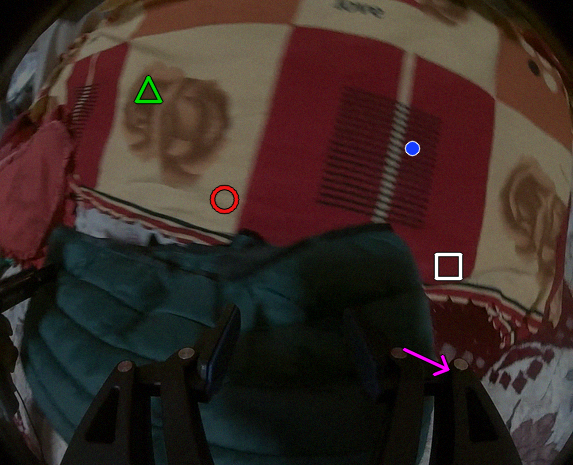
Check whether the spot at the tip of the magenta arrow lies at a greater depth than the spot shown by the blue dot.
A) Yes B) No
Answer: B)
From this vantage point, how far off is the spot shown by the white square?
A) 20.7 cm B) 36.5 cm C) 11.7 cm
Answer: A)
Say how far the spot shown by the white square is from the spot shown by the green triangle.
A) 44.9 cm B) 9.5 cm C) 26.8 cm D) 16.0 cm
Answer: A)
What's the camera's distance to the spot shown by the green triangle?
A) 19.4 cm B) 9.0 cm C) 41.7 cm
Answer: A)
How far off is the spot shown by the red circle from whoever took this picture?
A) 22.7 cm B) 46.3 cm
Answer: A)
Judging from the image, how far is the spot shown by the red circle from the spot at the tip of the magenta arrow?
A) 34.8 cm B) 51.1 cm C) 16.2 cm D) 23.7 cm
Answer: D)
